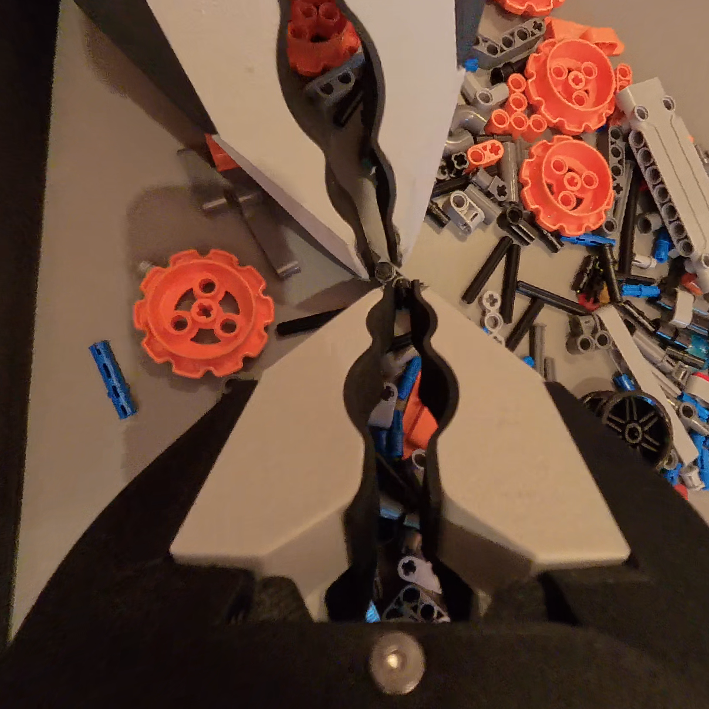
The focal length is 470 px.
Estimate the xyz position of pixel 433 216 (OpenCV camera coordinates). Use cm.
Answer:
(3.0, -5.2, 17.1)

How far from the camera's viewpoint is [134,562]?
0.219 feet

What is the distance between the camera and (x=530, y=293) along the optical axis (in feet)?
0.57

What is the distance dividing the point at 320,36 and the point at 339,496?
0.555ft

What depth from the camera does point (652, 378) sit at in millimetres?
174

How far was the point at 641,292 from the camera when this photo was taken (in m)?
0.18

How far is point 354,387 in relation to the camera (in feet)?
0.31

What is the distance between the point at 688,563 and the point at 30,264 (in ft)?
0.58

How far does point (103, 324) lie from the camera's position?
0.16 metres

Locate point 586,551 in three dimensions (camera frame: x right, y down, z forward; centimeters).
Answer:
(3.2, 2.7, 6.2)

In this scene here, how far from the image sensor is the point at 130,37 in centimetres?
9.9

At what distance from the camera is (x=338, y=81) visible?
167 mm

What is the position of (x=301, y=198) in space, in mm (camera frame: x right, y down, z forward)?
(-13, -42, 128)

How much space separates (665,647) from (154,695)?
0.06 m

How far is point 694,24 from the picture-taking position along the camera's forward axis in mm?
201

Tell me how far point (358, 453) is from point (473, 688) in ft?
0.12
